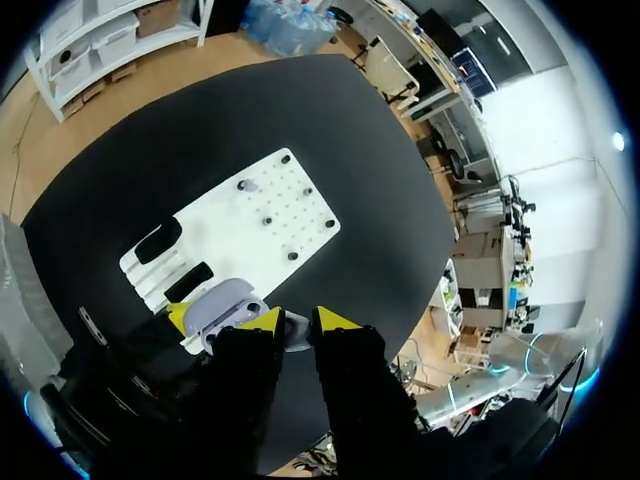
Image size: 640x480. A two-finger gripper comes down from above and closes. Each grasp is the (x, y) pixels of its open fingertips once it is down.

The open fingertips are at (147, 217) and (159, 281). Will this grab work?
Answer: Yes

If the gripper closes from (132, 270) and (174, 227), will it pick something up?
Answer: No

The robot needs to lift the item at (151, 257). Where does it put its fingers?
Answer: [[150, 225], [171, 259]]

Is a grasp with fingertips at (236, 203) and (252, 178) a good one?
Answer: Yes

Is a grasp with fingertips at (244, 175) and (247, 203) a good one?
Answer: Yes

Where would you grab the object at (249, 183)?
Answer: [[229, 178], [261, 201]]

